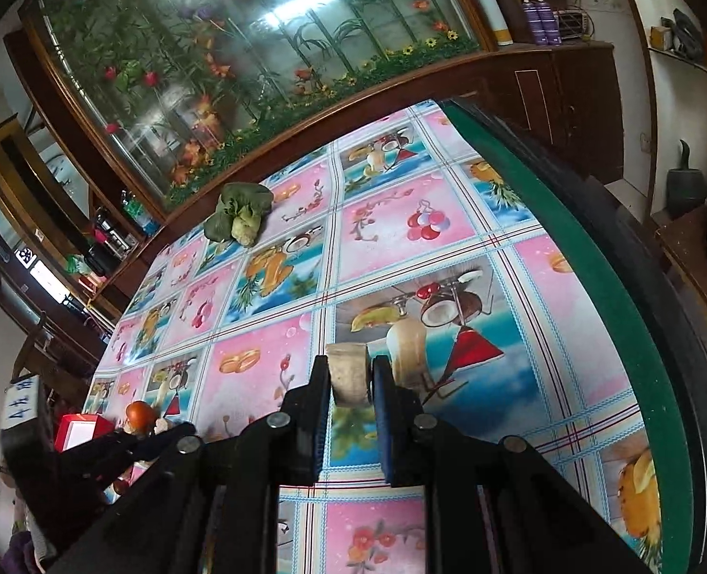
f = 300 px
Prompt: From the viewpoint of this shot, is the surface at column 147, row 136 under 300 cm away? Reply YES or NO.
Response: YES

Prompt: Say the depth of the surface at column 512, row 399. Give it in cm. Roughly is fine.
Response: 13 cm

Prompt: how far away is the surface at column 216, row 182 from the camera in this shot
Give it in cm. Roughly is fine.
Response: 120 cm

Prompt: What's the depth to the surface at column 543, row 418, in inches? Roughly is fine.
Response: 4 in

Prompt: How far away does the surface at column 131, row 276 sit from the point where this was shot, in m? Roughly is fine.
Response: 1.40 m

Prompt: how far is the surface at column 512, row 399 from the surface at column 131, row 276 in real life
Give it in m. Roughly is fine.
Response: 1.90 m

